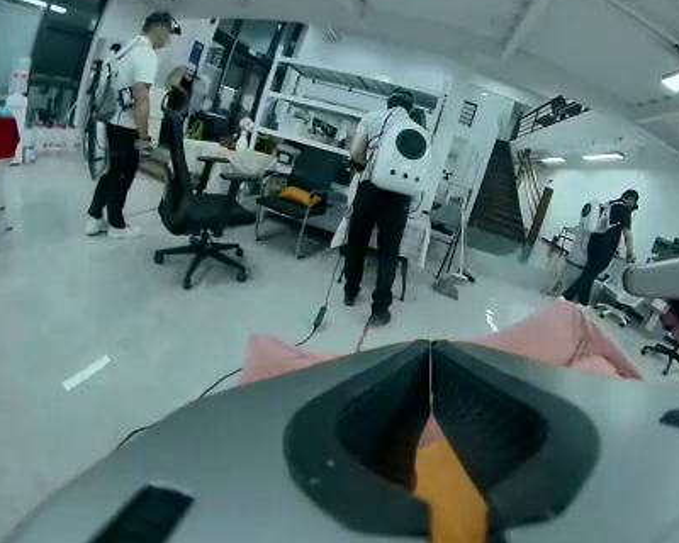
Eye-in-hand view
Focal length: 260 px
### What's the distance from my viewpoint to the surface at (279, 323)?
62.2 in.

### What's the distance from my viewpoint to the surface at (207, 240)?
71.3 in.

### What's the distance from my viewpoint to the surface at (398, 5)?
77.2 in.

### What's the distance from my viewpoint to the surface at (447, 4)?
63.1 in.

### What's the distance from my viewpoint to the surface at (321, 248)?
103.2 in.

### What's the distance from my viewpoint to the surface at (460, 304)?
84.7 in.

